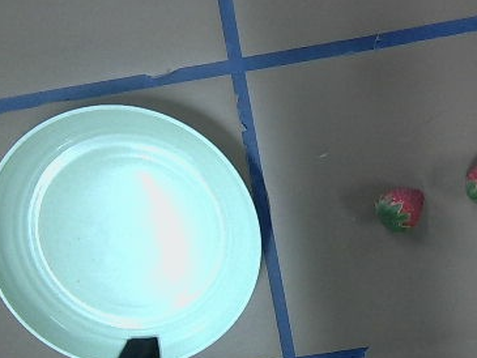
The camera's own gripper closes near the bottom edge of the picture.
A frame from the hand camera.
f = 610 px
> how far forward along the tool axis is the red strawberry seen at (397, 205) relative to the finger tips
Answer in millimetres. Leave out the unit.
272
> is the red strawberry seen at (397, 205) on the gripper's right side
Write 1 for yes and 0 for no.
1
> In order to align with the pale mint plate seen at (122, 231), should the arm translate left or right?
left
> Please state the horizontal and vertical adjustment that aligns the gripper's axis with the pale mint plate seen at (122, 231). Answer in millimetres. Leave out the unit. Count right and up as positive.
[-149, -42]
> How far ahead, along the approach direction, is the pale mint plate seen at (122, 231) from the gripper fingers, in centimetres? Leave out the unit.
28.7
